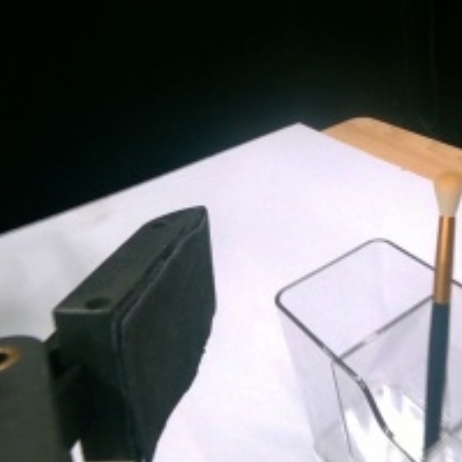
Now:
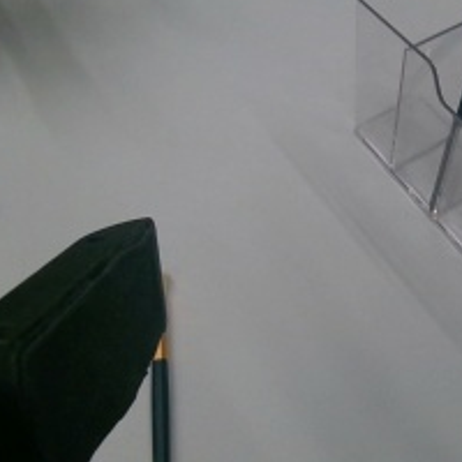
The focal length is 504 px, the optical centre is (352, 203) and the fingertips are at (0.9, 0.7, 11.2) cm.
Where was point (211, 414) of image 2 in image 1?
out of view
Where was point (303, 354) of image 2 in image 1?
out of view
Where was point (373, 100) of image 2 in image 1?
[321, 410]
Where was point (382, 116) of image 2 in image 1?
[334, 430]
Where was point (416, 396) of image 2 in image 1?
out of view
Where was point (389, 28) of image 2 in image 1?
[311, 338]
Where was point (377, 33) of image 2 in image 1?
[302, 342]
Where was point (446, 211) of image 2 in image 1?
out of view
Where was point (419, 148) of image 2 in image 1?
out of view
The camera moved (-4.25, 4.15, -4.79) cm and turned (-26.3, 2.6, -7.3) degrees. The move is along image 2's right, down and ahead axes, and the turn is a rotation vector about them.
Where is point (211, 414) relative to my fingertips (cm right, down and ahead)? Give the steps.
Same point in image 1: out of view, so can't triangulate
Estimated depth ≈ 23.7 cm
Right of the camera = (x - centre x) * depth / focal length = (211 - 352) * 23.7 / 504 = -6.6 cm
Down from the camera = (y - centre y) * depth / focal length = (414 - 203) * 23.7 / 504 = 9.9 cm
Offset = (right, down, depth) - fingertips = (-6.6, 9.9, 23.7) - (0.9, 0.7, 11.2) = (-7.5, 9.2, 12.5) cm
Between the fingers? no
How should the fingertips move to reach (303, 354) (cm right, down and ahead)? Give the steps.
Same point in image 1: out of view, so can't triangulate
Estimated depth ≈ 25.3 cm
Right of the camera = (x - centre x) * depth / focal length = (303 - 352) * 25.3 / 504 = -2.5 cm
Down from the camera = (y - centre y) * depth / focal length = (354 - 203) * 25.3 / 504 = 7.6 cm
Offset = (right, down, depth) - fingertips = (-2.5, 7.6, 25.3) - (0.9, 0.7, 11.2) = (-3.4, 6.9, 14.1) cm
Between the fingers? no
